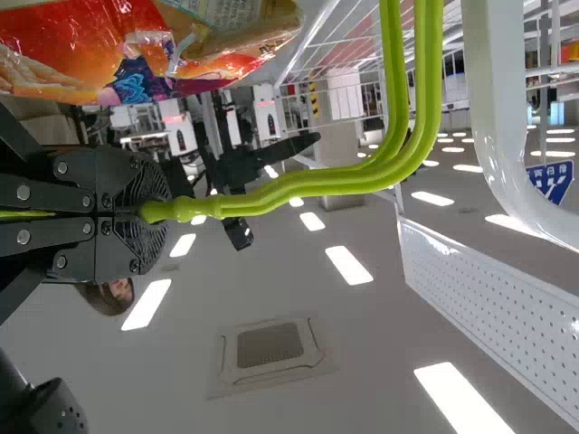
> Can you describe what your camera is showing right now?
A black gripper holds a bright green cord-like strap in a large indoor space with ceiling lights, white shelving or racks, and a colorful orange-red package at the top left.
> Pixel (49, 164) is it farther from camera than the spot located at (317, 184)? Format: JSON
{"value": false}
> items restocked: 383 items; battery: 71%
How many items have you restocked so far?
I have restocked 383 items so far.
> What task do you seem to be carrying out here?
Gripping a green cord-like item
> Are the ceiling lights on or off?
On
